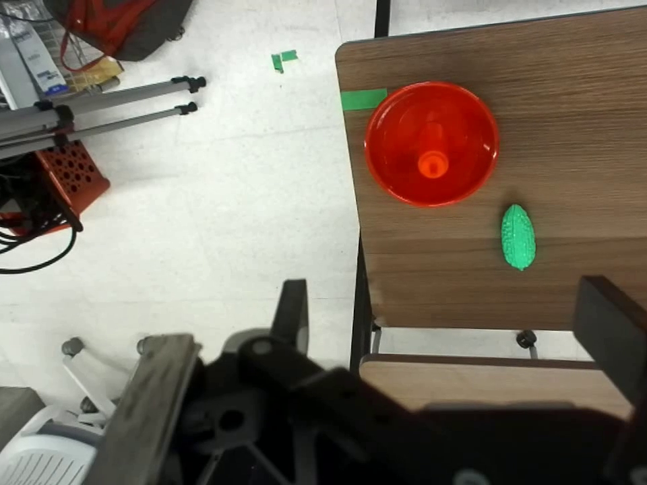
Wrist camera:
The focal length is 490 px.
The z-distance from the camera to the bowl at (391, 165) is 0.64 meters.
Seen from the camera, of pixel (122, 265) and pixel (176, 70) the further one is pixel (122, 265).
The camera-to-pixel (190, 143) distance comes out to 1.59 meters.
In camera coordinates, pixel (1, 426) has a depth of 2.31 meters.
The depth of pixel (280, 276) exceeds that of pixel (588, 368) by 1.05 meters.
